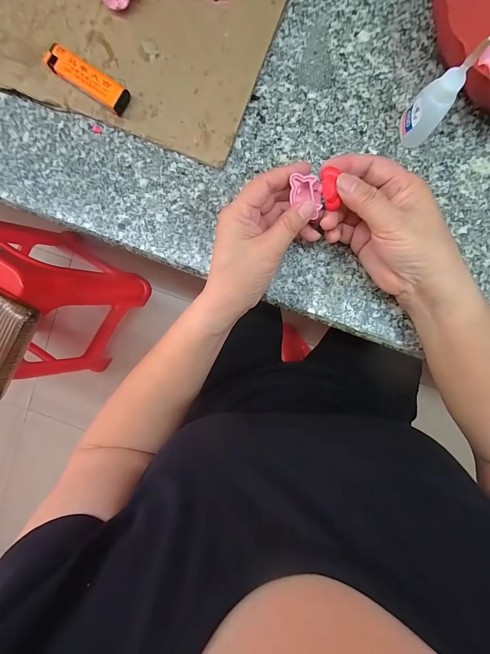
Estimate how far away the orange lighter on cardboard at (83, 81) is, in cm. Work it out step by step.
Edges: (46, 52), (128, 106)
Actual size ≈ 9.3 cm
Size in the image = √((128 − 46)² + (106 − 52)²) = 98 px
Focal length ≈ 280 px
Distance = focal length × actual size ÷ size in the image = 280 × 9.3 ÷ 98 = 26.6 cm
